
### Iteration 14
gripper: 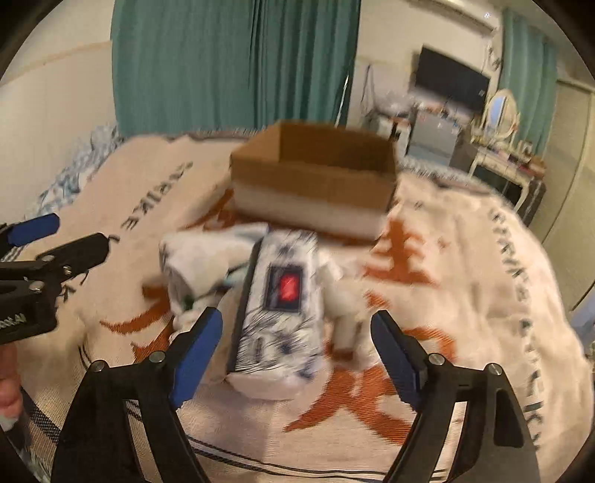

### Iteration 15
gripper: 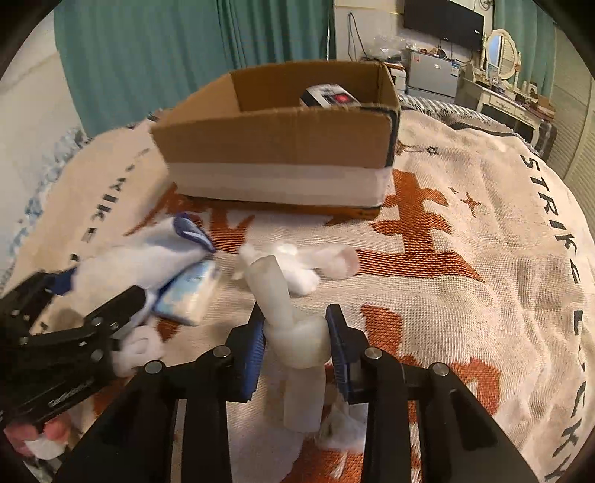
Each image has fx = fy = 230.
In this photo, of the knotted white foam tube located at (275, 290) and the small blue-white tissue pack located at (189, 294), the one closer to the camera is the knotted white foam tube.
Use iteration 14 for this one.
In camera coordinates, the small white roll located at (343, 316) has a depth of 0.21 meters.
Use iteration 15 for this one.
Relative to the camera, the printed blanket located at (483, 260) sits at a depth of 0.17 meters.
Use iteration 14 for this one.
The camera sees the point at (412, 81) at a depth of 1.42 meters.
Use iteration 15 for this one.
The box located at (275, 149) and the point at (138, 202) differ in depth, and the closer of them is the box located at (275, 149).
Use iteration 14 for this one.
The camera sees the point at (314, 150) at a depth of 0.41 meters.
